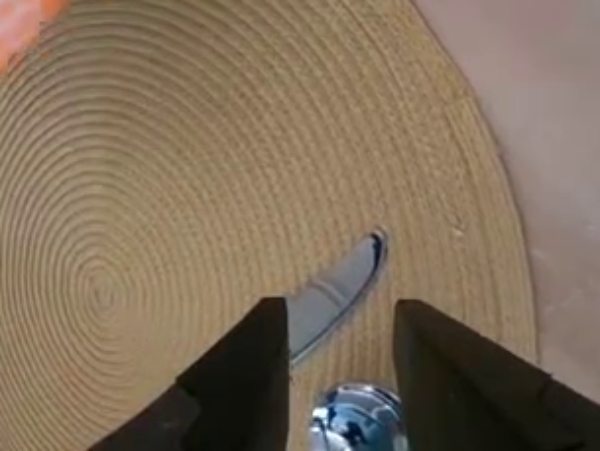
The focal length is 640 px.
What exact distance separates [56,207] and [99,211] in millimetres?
31

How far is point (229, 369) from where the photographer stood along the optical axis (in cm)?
7.8

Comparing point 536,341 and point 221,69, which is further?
point 221,69

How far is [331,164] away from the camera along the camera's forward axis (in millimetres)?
223

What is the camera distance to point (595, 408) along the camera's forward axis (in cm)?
7.0

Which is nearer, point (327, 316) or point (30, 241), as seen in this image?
point (327, 316)

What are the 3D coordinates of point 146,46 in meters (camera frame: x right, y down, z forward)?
(-0.063, -0.074, 0.263)

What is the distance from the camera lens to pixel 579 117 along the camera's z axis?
0.18m

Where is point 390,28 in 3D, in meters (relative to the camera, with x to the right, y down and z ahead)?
(0.029, -0.063, 0.206)

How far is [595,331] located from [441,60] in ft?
0.30

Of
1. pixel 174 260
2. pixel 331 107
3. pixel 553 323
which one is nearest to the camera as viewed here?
pixel 553 323

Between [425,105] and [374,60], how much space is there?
2.4 centimetres

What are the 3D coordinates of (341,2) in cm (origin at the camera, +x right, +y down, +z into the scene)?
(1.4, -7.4, 21.5)

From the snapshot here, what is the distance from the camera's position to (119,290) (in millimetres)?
287

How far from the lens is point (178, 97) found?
256 mm

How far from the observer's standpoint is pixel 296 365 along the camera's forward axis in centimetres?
23.9

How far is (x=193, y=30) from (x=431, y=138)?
10.7 cm

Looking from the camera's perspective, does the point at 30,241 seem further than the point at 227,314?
Yes

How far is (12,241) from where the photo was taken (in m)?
0.33

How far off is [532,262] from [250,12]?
131 millimetres

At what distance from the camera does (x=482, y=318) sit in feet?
0.66

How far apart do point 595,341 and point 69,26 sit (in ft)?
0.81

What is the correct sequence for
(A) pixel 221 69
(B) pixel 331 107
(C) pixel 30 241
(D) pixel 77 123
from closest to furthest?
(B) pixel 331 107, (A) pixel 221 69, (D) pixel 77 123, (C) pixel 30 241
